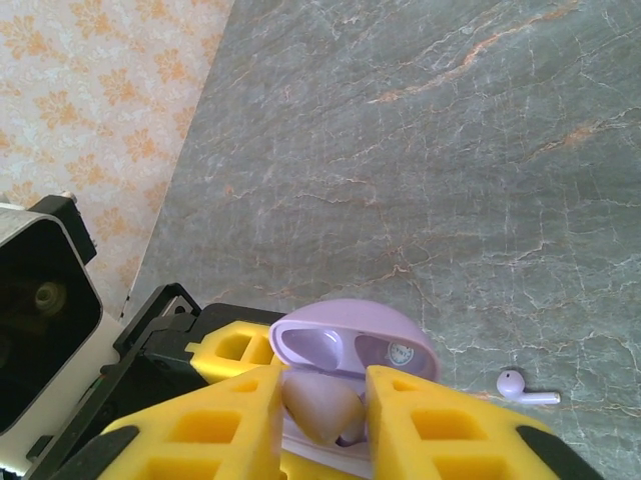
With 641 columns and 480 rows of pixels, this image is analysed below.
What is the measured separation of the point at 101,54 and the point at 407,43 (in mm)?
481

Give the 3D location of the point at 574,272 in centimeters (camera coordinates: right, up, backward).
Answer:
(14.9, -2.1, -23.1)

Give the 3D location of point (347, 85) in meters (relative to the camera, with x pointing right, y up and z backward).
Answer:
(0.023, 0.156, -0.402)

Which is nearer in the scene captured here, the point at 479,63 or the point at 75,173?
the point at 479,63

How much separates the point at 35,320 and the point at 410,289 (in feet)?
0.80

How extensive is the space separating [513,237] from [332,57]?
0.943 feet

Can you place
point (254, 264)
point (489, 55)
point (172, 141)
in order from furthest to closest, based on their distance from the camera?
point (172, 141) > point (254, 264) > point (489, 55)

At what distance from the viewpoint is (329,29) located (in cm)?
44.7

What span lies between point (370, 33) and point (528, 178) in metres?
0.24

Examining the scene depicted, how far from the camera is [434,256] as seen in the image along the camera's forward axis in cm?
29.3

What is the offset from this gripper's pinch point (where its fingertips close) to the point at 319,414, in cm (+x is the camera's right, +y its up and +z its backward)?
(-0.1, -0.4, 0.8)

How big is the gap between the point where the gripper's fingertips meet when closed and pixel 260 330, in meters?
0.04

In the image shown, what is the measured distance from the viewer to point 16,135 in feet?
1.77

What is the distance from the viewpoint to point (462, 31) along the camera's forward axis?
0.33 m

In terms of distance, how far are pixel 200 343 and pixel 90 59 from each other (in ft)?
2.04

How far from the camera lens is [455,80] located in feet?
1.04

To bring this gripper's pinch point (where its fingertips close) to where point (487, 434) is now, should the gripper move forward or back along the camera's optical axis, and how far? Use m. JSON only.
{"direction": "back", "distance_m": 0.031}

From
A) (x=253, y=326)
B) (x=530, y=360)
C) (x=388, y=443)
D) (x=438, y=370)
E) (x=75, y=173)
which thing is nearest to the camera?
(x=388, y=443)

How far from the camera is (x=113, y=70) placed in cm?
60.2

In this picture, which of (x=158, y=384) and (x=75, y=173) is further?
(x=75, y=173)

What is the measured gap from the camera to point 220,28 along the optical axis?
701mm

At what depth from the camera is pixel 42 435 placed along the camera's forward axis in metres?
0.12

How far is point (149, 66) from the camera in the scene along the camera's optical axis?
2.089ft

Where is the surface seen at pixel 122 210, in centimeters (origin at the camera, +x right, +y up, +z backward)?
(-34.1, 4.4, -65.9)

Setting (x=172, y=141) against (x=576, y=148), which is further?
(x=172, y=141)

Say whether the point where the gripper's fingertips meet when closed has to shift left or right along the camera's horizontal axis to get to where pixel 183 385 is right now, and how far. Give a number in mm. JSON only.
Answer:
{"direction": "left", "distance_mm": 49}

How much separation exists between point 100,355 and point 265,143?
0.37 m
